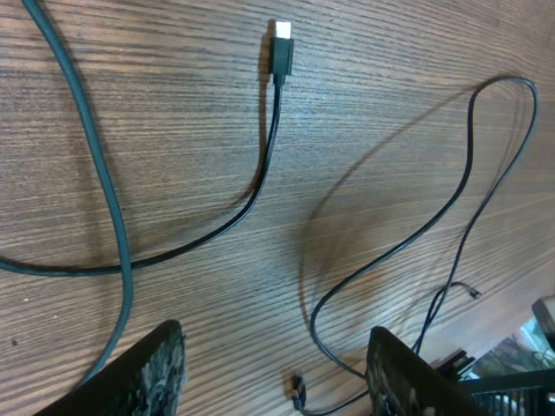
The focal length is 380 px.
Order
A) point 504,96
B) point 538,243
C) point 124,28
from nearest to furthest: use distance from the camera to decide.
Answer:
1. point 124,28
2. point 504,96
3. point 538,243

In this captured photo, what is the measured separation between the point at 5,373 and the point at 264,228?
0.14 m

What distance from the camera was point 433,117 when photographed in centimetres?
27.1

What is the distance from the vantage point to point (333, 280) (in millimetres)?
275

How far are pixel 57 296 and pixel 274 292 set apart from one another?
0.12 m

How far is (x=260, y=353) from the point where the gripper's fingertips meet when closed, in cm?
17.5

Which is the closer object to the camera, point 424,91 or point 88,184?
point 88,184

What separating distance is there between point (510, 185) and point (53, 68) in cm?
42.9

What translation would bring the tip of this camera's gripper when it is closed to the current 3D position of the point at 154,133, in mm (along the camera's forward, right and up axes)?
(64, -52, 66)

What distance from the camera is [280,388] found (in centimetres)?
28.8

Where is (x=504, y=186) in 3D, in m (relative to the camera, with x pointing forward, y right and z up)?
(0.394, 0.242, 0.023)

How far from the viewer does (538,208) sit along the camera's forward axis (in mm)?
484

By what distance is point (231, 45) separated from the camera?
164mm

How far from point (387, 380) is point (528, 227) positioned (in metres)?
0.52

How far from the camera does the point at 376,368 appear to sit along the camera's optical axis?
8.6 centimetres

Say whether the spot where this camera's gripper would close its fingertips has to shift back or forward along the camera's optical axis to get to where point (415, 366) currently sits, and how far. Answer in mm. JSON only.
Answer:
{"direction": "back", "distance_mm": 25}

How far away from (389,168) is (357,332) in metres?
0.15

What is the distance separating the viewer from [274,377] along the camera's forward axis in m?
0.28

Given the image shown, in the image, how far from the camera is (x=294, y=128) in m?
0.20

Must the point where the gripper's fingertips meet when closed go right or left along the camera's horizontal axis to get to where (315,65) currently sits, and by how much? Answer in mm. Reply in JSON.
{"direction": "right", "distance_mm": 20}

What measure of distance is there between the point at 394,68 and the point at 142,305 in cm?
19.8

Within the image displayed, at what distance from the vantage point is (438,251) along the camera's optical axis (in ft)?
1.18

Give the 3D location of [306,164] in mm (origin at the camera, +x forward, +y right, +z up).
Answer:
(216, 17, 25)

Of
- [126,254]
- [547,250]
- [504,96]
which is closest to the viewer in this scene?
[126,254]

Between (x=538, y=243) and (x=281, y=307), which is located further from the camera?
(x=538, y=243)

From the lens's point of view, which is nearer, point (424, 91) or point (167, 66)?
point (167, 66)

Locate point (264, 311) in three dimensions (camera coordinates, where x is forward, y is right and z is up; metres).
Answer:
(0.243, -0.009, -0.067)
